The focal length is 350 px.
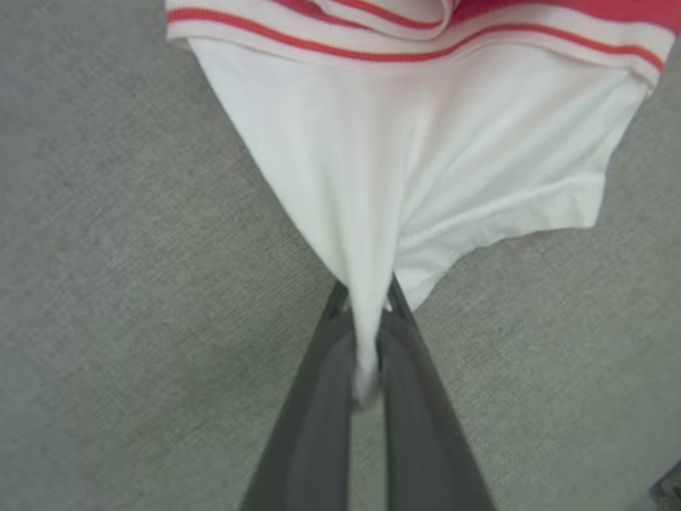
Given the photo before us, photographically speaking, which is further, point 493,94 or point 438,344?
point 438,344

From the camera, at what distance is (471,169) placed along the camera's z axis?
0.112m

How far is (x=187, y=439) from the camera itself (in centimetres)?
13.3

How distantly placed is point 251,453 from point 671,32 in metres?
0.219

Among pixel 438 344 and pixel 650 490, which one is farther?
pixel 650 490

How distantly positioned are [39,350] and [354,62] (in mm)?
156

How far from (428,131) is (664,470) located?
0.639 feet

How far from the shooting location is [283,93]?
11.4cm

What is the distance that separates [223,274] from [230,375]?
0.125 feet

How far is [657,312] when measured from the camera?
0.459ft

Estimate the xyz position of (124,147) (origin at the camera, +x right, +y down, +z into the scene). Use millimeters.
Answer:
(-78, -39, 125)

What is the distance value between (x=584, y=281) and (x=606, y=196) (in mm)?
35

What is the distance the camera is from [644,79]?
0.112 meters

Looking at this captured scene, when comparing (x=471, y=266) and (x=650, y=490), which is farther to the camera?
(x=650, y=490)

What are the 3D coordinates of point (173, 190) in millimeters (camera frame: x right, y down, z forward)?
(-60, -24, 126)

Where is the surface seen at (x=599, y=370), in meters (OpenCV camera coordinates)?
(0.109, 0.049, 0.141)

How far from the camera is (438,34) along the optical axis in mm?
118

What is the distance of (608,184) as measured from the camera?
13.1 cm

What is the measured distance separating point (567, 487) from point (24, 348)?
9.07 inches

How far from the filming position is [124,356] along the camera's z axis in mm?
130

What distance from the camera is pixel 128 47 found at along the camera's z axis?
124mm
